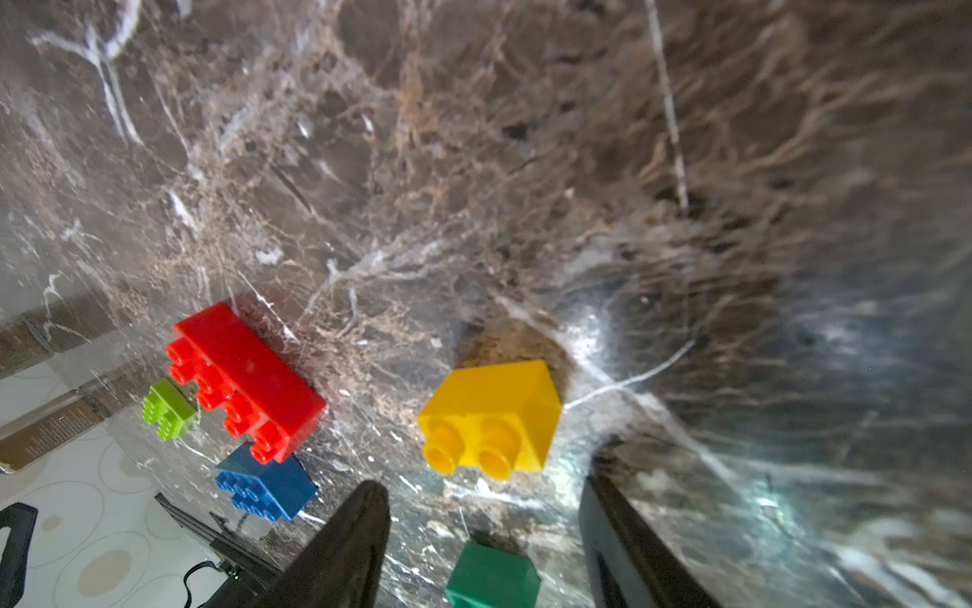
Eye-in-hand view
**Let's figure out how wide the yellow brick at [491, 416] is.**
1.5in.

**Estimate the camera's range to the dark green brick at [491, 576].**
5.3in.

